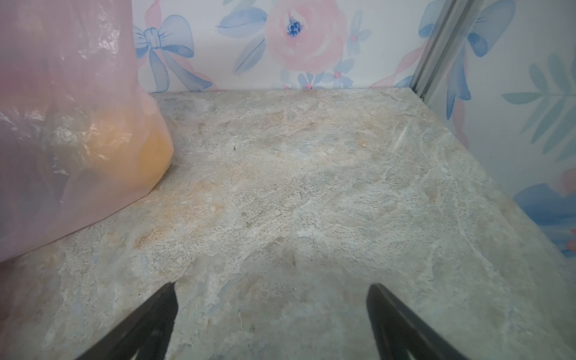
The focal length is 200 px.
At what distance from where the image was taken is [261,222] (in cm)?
20.5

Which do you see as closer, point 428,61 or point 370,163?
point 370,163

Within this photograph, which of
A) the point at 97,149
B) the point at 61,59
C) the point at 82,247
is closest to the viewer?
the point at 61,59

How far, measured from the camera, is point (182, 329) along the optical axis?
14.9 cm

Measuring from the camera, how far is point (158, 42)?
36.8 cm

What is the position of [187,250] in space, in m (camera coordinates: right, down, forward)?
(-0.079, 0.061, 0.188)

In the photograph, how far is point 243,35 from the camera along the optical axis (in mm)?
360

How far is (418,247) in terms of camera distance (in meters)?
0.184

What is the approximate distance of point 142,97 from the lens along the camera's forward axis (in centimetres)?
18.3

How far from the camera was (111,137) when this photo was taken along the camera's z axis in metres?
0.174

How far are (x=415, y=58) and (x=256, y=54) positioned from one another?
0.300 meters

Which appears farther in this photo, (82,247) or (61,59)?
(82,247)

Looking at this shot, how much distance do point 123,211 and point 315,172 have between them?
0.220 meters

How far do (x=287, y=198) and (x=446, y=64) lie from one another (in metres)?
0.385

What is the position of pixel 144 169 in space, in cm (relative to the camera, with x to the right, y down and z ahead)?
(-13.1, -1.1, 20.7)

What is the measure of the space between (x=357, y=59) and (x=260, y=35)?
0.187 meters

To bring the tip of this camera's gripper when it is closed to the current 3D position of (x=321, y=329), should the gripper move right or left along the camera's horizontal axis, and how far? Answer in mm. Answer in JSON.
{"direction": "right", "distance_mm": 37}

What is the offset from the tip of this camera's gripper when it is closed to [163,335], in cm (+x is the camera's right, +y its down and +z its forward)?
(-4.3, 0.9, -1.2)

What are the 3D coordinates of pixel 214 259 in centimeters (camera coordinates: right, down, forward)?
(-5.2, 6.7, 18.2)

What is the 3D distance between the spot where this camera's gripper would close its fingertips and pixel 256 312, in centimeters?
7.6

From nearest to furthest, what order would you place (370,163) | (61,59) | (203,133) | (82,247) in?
(61,59), (82,247), (370,163), (203,133)

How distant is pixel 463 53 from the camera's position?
32.9cm

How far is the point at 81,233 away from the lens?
20.4 cm

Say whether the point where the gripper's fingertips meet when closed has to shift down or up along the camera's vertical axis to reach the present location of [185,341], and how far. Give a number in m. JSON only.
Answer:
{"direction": "down", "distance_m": 0.058}

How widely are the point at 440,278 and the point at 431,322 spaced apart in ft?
0.121

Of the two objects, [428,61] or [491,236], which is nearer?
[491,236]

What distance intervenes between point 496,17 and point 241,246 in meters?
0.443
